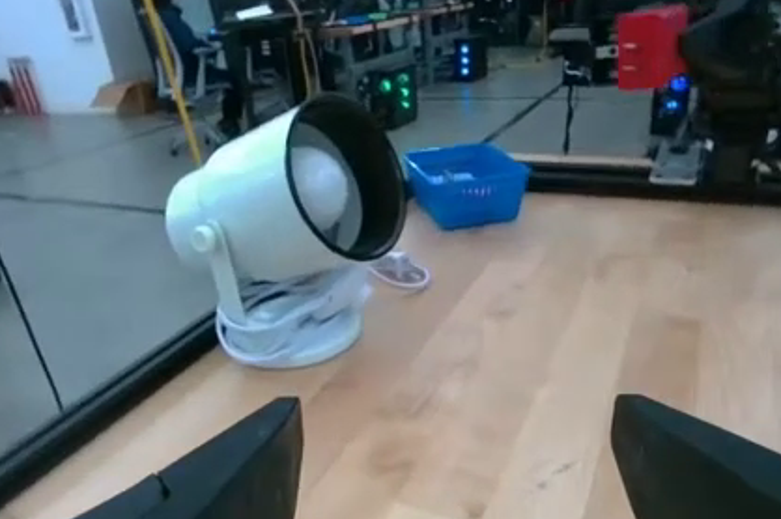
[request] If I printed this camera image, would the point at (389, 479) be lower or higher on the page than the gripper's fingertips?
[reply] In the camera image, the point at (389, 479) appears lower than the gripper's fingertips.
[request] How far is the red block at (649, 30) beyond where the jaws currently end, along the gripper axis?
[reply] Looks like 340 millimeters.
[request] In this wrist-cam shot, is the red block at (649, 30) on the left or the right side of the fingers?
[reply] I'd say right.
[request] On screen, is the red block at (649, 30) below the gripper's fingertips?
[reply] No.
